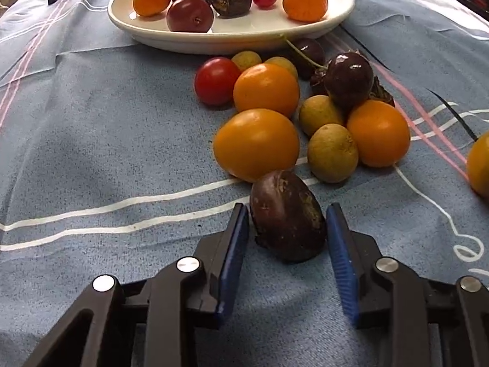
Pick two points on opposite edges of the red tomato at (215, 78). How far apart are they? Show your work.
Real size ≈ 3.2 cm
Endpoints: (207, 105), (223, 57)
Size in the image = sqrt((223 - 207)^2 + (105 - 57)^2) = 51 px
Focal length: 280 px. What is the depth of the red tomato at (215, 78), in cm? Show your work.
Depth = focal length * real size / size in the image = 280 * 3.2 / 51 = 17.6 cm
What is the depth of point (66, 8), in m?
0.29
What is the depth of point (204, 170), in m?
0.14
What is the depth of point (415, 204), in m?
0.13
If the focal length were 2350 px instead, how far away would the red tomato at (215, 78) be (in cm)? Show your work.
Depth = focal length * real size / size in the image = 2350 * 3.2 / 51 = 147.5 cm
